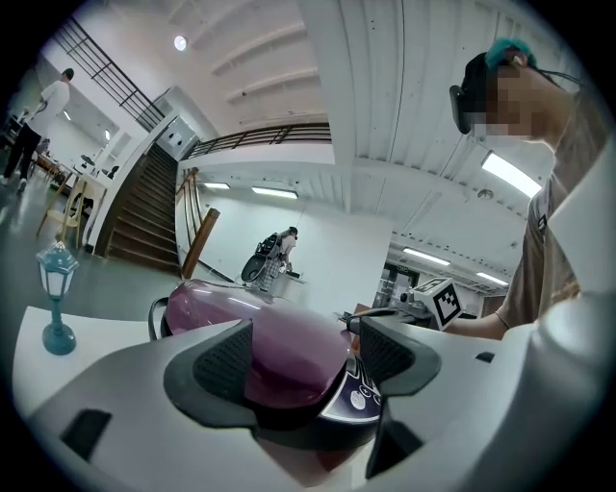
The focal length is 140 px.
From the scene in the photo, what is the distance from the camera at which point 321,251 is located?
2.910m

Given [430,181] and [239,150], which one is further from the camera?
[239,150]

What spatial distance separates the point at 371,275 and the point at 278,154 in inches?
107.39

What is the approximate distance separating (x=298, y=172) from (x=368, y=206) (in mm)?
1543

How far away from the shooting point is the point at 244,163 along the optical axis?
249.4 cm

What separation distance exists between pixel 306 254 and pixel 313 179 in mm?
1508

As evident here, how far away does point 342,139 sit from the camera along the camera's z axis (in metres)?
1.410

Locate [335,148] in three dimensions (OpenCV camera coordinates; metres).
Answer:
(0.343, -1.224, 1.558)

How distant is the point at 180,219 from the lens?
372.9cm

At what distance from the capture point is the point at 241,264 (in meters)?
3.301

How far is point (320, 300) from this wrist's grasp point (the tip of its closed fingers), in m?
2.711

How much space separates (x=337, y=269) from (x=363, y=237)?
82.3 centimetres

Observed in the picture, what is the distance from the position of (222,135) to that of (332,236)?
6.695 meters

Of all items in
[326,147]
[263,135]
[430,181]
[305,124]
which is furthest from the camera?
[263,135]

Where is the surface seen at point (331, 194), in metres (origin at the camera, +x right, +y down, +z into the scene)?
(0.512, -1.138, 2.946)

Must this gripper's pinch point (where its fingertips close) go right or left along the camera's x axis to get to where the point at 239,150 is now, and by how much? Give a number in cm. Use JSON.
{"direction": "left", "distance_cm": 148.7}

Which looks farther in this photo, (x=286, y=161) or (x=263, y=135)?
(x=263, y=135)

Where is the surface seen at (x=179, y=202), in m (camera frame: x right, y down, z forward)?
(-3.494, -1.262, 3.128)

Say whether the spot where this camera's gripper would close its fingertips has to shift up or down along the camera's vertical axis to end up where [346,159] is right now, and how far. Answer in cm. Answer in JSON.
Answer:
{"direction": "up", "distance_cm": 119.3}

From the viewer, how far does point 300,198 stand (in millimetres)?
3411

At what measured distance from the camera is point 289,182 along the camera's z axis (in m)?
3.022

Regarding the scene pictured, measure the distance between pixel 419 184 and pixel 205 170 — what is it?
4724 millimetres

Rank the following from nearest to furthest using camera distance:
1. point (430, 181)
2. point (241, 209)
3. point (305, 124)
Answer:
point (430, 181), point (305, 124), point (241, 209)

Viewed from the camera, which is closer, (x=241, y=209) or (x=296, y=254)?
(x=296, y=254)

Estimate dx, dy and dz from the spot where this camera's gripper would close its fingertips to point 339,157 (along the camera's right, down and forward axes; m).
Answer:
(0.402, -1.227, 1.556)

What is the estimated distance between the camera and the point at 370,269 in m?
2.592

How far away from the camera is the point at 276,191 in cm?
284.7
